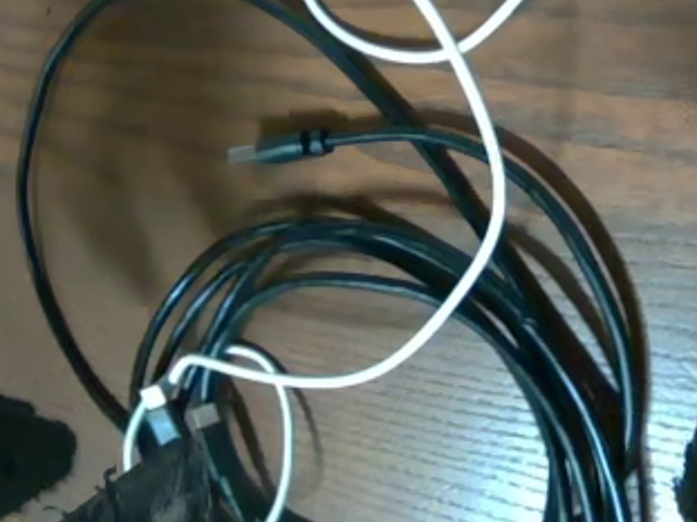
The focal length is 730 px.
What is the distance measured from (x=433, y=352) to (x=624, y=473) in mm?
64

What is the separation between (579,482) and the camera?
0.184 metres

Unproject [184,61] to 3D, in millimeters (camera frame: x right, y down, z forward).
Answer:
(-58, -72, 268)

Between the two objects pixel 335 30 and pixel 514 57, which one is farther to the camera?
pixel 335 30

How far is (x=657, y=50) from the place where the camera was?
0.568ft

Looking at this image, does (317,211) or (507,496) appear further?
(317,211)

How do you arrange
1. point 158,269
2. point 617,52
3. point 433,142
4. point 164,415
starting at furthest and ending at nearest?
1. point 158,269
2. point 164,415
3. point 433,142
4. point 617,52

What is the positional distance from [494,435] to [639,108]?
0.101 m

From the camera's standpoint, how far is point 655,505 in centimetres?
18.5

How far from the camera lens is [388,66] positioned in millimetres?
218

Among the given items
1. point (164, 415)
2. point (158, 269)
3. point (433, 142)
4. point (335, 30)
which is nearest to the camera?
point (433, 142)

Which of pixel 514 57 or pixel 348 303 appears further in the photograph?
pixel 348 303

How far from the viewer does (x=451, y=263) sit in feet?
0.671

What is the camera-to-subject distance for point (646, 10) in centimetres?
17.4

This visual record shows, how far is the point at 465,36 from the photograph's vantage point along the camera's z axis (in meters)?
0.203

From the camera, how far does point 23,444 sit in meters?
0.209

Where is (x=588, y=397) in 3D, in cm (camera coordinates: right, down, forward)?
(6.3, 3.6, 18.5)

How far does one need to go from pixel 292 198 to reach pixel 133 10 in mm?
103

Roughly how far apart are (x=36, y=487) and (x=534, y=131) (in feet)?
0.551

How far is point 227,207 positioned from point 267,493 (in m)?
0.103

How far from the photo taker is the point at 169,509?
0.088 meters

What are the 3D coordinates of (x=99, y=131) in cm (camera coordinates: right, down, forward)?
(-9.7, -5.2, 29.8)

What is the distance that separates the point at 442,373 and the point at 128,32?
176 mm
